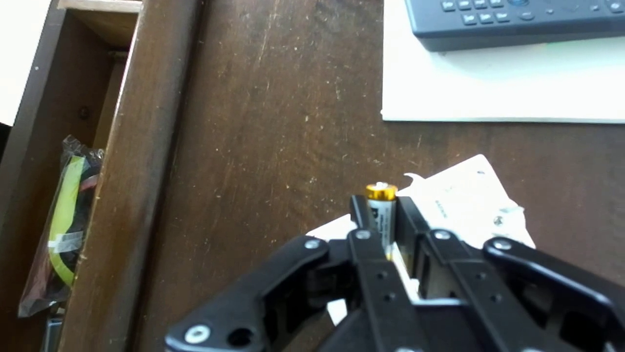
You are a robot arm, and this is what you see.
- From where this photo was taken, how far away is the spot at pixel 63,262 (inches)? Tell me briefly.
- It's 13in away.
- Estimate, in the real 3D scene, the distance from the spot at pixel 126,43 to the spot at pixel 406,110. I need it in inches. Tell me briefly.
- 12in
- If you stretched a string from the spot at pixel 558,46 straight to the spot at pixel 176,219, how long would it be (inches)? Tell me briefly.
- About 11in apart.
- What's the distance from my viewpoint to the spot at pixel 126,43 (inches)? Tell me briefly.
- 15in from the camera.
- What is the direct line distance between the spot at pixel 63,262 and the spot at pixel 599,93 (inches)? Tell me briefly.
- Best guess: 18in.
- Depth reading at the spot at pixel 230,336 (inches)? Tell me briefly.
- I'd estimate 3in.
